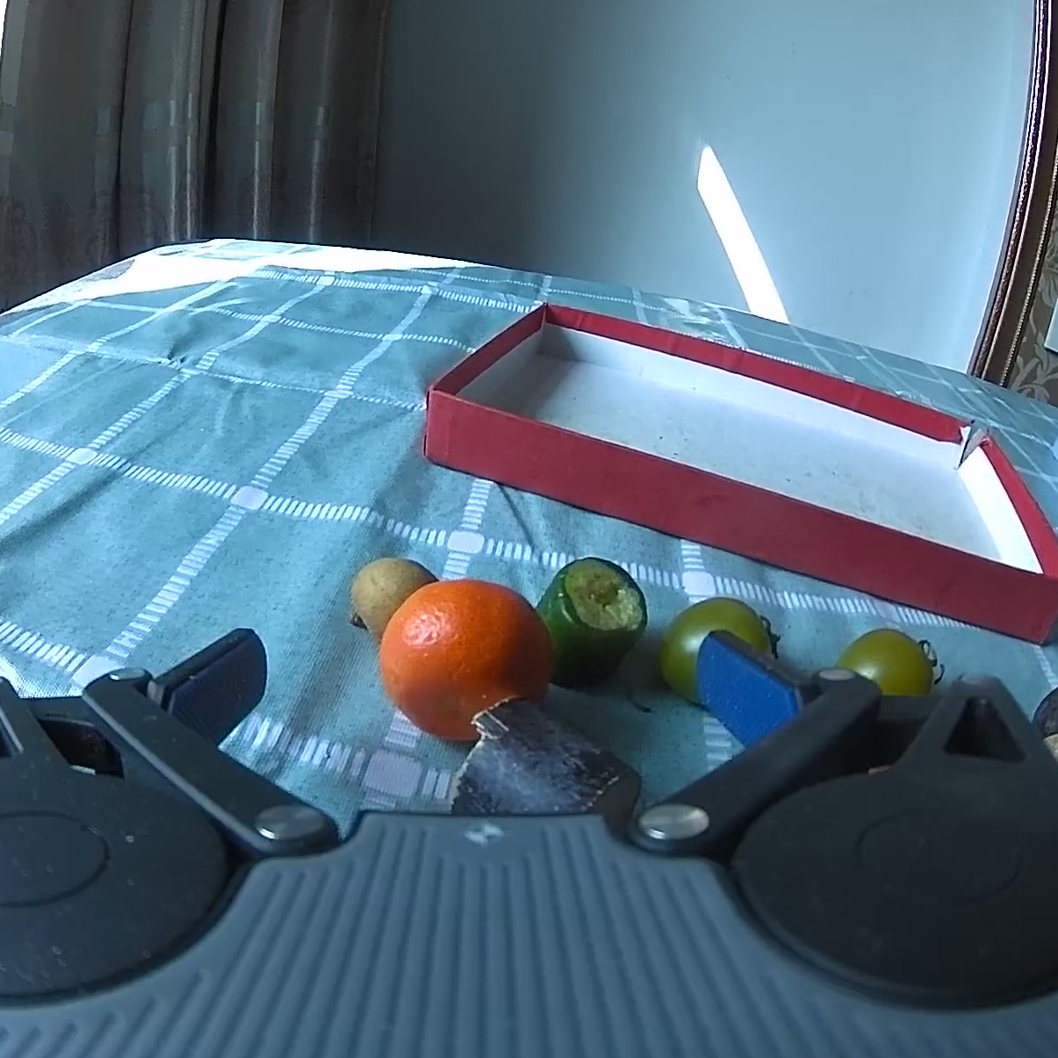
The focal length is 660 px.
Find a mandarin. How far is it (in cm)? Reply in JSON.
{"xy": [465, 643], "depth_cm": 15.1}
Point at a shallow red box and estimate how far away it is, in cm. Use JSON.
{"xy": [797, 469], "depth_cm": 33.2}
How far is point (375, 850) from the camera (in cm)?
5.6
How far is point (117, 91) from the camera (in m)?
0.68
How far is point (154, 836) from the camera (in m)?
0.05
